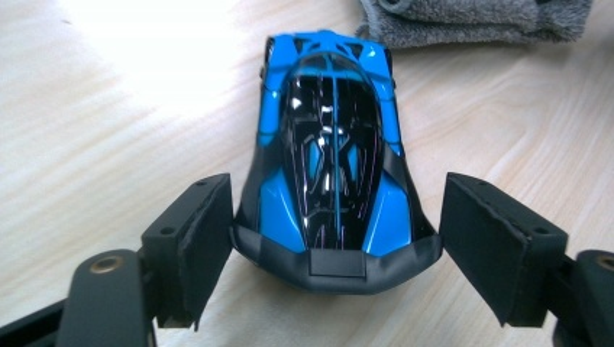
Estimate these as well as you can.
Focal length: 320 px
Tell me if the surface at [142, 184] is nearer to the camera than 0.2m. yes
Give me the depth of the surface at [439, 268]. Use meters. Tell me briefly. Somewhere near 0.131m.
distance from the surface at [336, 324] to the surface at [439, 268]? Use meters. Answer in a sentence. They're about 0.049m apart.
i need the depth for the surface at [487, 55]
Use meters. Answer in a sentence. The depth is 0.212m.
Along the viewing direction, how far away is the surface at [355, 301]? Use meters. Tell me briefly. About 0.121m.
Is the surface at [128, 305] less than 0.067m from the camera? yes
the surface at [336, 324] vs the surface at [272, 33], which is further away
Answer in a sentence. I'd go with the surface at [272, 33].
